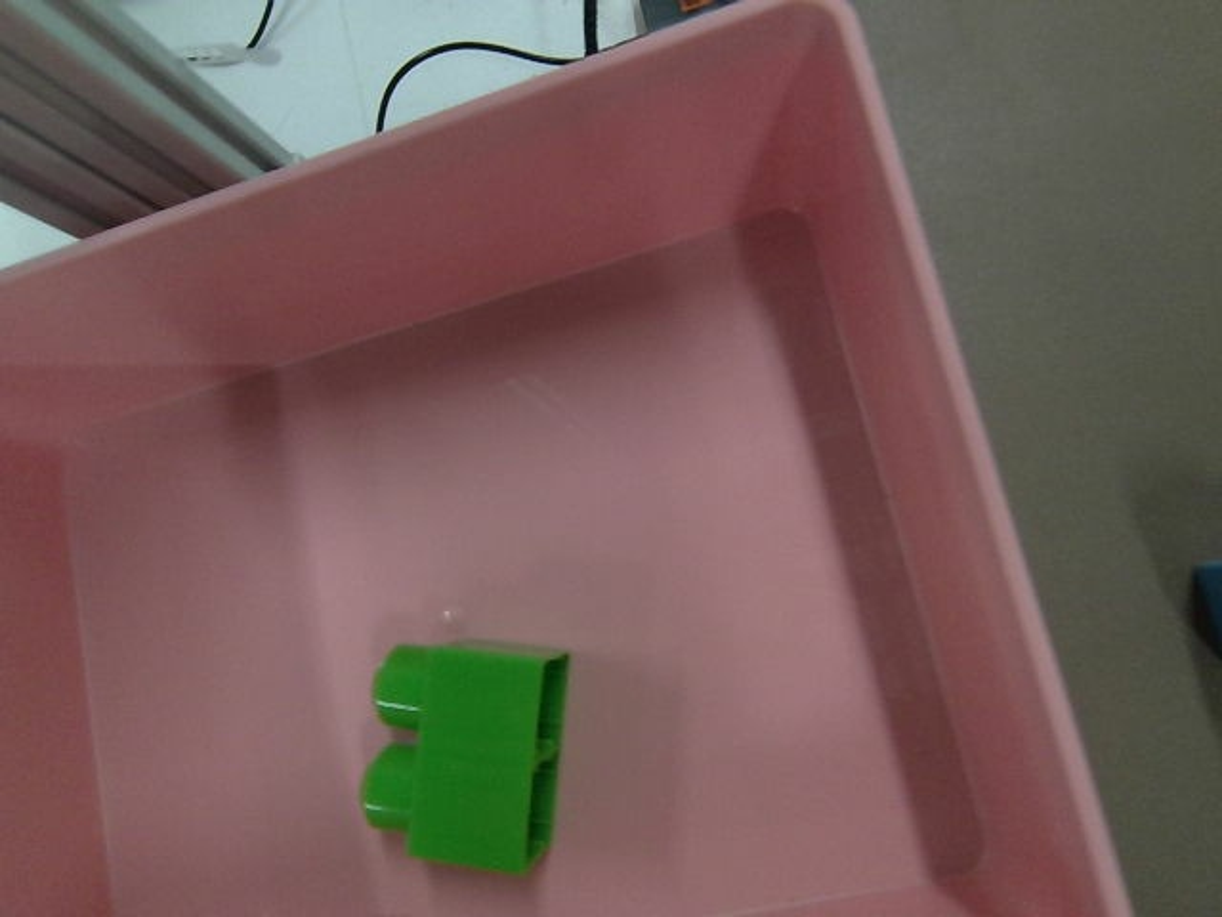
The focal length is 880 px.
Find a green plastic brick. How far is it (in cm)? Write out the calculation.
Location: (468, 791)
Edge pixels: (452, 863), (474, 644)
Size in the image = √((474 - 452)² + (863 - 644)²) = 220 px
Actual size ≈ 6.4 cm
Distance = focal length × actual size / size in the image = 880 × 6.4 / 220 = 25.6 cm
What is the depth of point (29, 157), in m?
0.245
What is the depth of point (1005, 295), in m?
0.286
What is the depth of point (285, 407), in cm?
33.3
